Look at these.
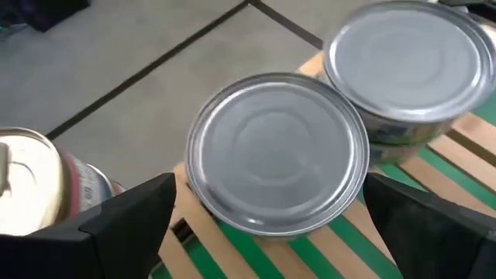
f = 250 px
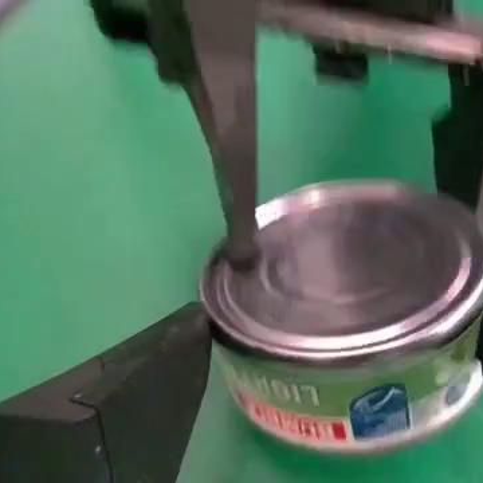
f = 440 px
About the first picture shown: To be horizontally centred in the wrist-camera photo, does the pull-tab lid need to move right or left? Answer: right
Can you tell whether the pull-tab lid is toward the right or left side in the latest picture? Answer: right
